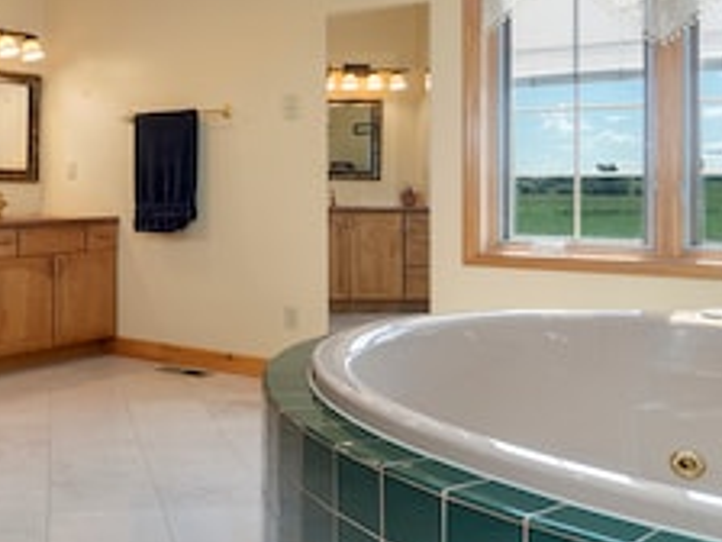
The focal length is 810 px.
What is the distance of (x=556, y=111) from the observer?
370cm

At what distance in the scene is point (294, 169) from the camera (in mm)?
4116

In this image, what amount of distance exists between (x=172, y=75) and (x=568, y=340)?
105 inches

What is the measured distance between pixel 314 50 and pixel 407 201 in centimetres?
250

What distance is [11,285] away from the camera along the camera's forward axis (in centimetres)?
383

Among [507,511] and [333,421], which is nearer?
[507,511]

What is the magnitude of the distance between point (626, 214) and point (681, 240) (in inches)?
8.4

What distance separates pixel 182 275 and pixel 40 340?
0.85 meters

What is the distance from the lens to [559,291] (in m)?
3.65

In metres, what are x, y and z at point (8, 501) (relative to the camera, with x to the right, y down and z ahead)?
(-1.09, 0.72, 2.36)

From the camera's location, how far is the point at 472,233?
3739mm

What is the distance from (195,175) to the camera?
14.0ft

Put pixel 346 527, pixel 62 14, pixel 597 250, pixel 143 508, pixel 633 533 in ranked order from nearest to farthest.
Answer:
pixel 633 533 → pixel 346 527 → pixel 143 508 → pixel 597 250 → pixel 62 14

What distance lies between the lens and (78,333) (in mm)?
4301

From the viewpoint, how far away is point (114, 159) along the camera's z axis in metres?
4.50

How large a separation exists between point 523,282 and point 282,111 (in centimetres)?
139

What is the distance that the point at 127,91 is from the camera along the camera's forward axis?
442cm

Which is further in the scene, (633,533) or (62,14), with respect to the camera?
(62,14)

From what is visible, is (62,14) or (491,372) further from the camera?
(62,14)

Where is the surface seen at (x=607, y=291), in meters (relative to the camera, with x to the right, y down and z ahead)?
(0.88, 0.06, 3.60)

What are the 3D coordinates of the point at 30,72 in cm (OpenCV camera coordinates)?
(-200, -120, 451)

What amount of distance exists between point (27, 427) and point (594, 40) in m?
2.79

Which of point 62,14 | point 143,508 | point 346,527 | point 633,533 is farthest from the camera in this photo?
point 62,14
